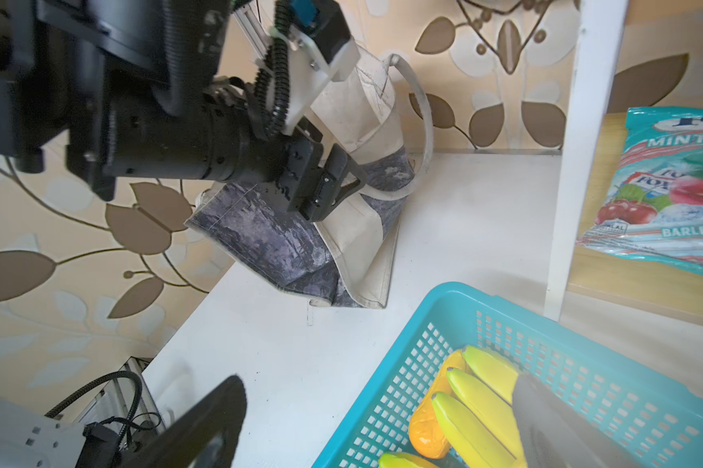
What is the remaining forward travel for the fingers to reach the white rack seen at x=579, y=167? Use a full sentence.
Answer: Along where the gripper points, the separation between its tips and the white rack seen at x=579, y=167 is 2.6 inches.
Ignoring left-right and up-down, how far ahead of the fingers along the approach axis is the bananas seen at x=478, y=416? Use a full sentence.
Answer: Projected onto the approach axis, the distance from the fingertips to the bananas seen at x=478, y=416 comes to 3.8 inches.
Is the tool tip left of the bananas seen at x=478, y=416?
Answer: yes
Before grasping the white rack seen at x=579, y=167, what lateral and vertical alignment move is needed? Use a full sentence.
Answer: Before approaching the white rack seen at x=579, y=167, the arm must first move 3.8 inches right and 2.2 inches up.
